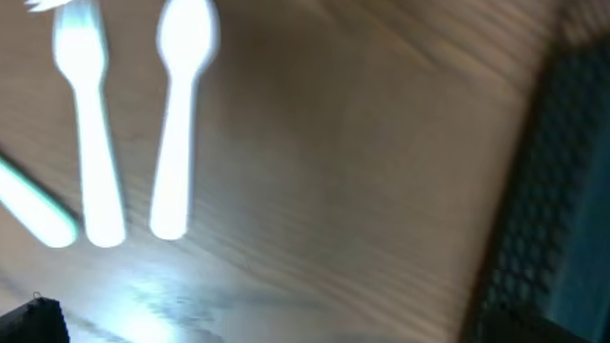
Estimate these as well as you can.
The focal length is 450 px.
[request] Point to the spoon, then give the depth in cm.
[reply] (179, 111), 29.2cm
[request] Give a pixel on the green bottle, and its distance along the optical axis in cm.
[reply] not visible
